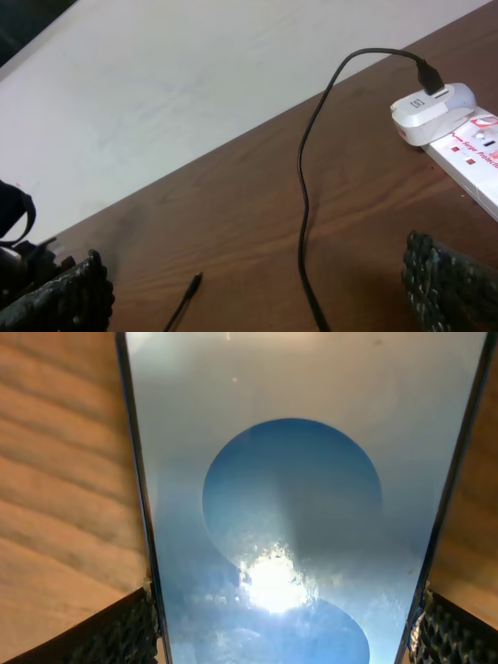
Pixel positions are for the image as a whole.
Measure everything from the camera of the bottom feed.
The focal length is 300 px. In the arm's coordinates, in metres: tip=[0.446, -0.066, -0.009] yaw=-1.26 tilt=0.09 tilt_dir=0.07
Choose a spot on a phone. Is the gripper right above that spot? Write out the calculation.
Phone: at (293, 498)
Where the gripper would land: (283, 604)
Gap right in the picture ≈ 0.002 m
Gap up in the picture ≈ 0.039 m
Picture right, in the arm's axes = (cos(yaw), sin(yaw)) = (cos(-1.26), sin(-1.26)) = (0.306, -0.952)
Picture up, in the arm's axes = (-sin(yaw), cos(yaw)) = (0.952, 0.306)
Move = gap right × picture right + gap up × picture up = 0.002 × (0.306, -0.952) + 0.039 × (0.952, 0.306) = (0.038, 0.010) m
Target = tip + move = (0.446, -0.066) + (0.038, 0.010) = (0.484, -0.056) m
Distance to move = √(0.038² + 0.010²) = 0.039 m
Lined up (within 0.02 m)? 0.039 ≥ 0.02, so no
